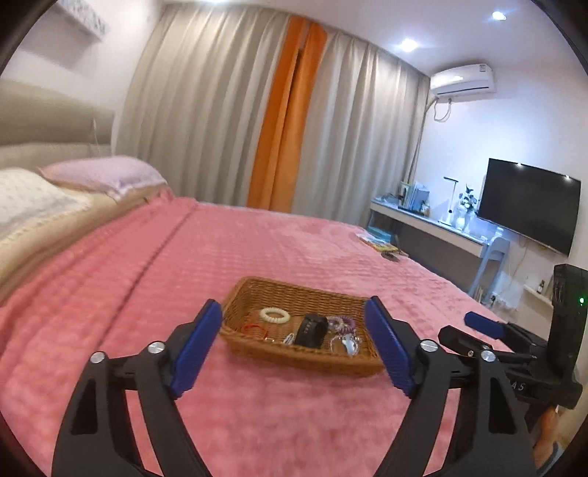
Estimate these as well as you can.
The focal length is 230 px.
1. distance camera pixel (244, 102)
Roughly 169.1 cm
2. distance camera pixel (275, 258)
Roughly 72.0 cm
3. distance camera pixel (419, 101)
Roughly 206.7 cm
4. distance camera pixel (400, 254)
Roughly 110.3 cm
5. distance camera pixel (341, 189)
Roughly 223.3 cm
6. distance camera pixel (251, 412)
Roughly 21.7 cm
